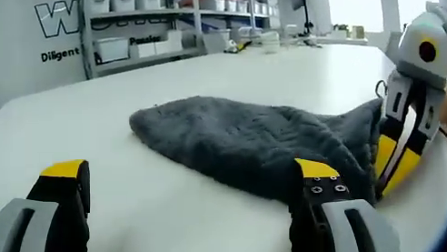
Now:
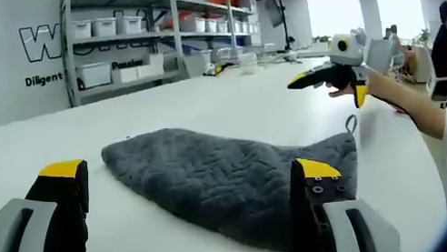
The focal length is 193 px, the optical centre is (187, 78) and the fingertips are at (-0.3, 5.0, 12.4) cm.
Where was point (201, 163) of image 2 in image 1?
[246, 127]
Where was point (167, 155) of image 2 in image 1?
[208, 120]
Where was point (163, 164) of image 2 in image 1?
[205, 128]
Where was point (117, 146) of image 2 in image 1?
[147, 113]
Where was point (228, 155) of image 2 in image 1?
[271, 120]
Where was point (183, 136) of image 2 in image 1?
[220, 103]
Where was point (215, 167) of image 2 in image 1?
[263, 131]
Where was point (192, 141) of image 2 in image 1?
[230, 107]
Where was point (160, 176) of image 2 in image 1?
[207, 139]
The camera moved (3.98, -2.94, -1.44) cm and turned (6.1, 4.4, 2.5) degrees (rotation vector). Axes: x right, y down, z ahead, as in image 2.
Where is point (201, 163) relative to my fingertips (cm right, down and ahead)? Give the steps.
Same point in image 1: (246, 127)
Lens distortion: too large to triangulate
Depth ≈ 22.9 cm
Right of the camera ≈ 1.7 cm
Down from the camera ≈ 10.8 cm
From the fingertips = (right, down, depth) − fingertips = (1.7, 10.8, 22.9) − (-0.3, 5.0, 12.4) = (2.0, 5.8, 10.5) cm
Between the fingers? no
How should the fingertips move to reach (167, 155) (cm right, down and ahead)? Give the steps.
Same point in image 1: (208, 120)
Lens distortion: small
Without the rotation = (208, 120) rotated by (-6.1, -4.4, -2.5) degrees = (196, 141)
Parallax in x = 196 − 167 = 29 px
Pixels from centre = 196 − 187 = 9 px
Depth = (focal length × move right − pixels from centre × move ahead) ÷ parallax = (193 × 3.98 − 9 × (-1.44)) ÷ 29 = (768.14 − (-12.96)) ÷ 29 = 781.1 ÷ 29 = 26.9 cm
Right of the camera ≈ -3.0 cm
Down from the camera ≈ 11.3 cm
From the fingertips = (right, down, depth) − fingertips = (-3.0, 11.3, 26.9) − (-0.3, 5.0, 12.4) = (-2.7, 6.3, 14.5) cm
Between the fingers? no
